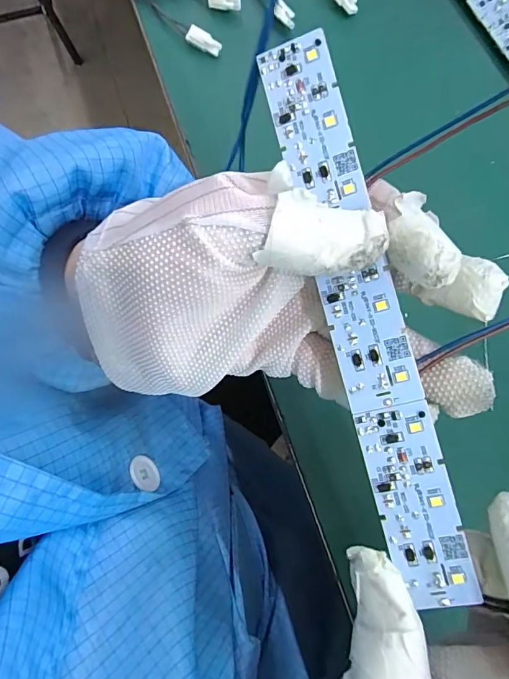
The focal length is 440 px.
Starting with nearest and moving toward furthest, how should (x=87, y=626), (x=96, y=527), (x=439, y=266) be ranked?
(x=439, y=266)
(x=87, y=626)
(x=96, y=527)

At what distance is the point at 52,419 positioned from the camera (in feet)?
0.621

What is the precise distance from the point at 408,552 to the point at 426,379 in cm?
5.6

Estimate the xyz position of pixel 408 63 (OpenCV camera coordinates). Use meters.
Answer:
(0.126, -0.224, 0.358)

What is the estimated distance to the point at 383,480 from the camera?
14.4 cm

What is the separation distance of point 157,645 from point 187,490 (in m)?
0.082

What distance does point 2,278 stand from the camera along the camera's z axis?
0.171 m

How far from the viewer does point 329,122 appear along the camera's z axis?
14.9cm

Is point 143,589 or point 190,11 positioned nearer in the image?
point 143,589

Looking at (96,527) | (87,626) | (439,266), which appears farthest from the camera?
(96,527)

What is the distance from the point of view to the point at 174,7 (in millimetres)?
328

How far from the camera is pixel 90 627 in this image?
176 mm

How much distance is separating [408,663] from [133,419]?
0.164 m

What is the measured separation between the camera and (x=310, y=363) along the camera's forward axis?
16.5 centimetres

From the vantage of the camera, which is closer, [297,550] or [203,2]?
[203,2]

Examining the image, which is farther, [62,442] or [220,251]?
[62,442]

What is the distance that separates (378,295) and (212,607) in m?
0.159

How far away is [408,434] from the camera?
142 millimetres

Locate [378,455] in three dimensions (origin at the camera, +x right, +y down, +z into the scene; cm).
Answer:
(4.1, 3.8, 14.5)

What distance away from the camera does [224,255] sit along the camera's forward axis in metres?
0.137

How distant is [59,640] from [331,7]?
422mm

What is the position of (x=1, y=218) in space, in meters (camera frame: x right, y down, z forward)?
(-0.093, -0.045, 0.164)

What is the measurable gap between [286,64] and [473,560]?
17.4 centimetres
